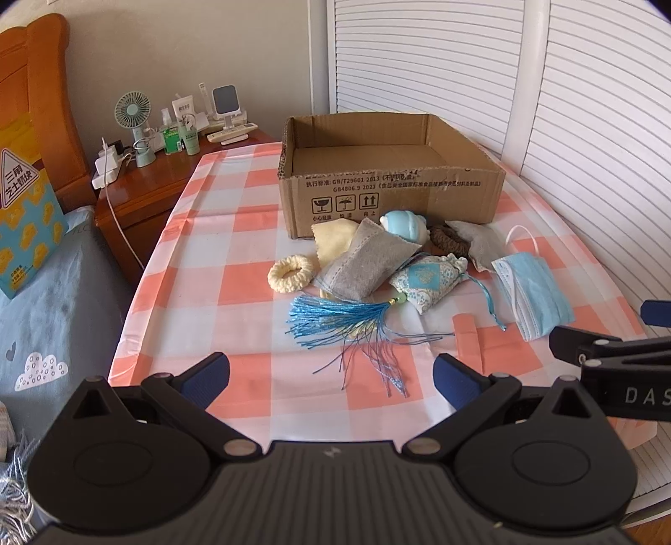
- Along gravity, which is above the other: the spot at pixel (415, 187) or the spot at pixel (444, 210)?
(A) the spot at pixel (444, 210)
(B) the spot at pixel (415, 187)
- B
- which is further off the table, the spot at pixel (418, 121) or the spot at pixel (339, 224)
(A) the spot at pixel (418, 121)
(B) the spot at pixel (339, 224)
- A
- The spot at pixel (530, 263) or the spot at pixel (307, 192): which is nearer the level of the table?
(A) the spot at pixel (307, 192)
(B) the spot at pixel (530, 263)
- B
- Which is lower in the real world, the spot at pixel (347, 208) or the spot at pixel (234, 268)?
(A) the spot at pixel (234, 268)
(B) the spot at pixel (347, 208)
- A
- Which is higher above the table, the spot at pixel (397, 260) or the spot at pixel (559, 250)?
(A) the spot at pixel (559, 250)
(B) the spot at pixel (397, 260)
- B
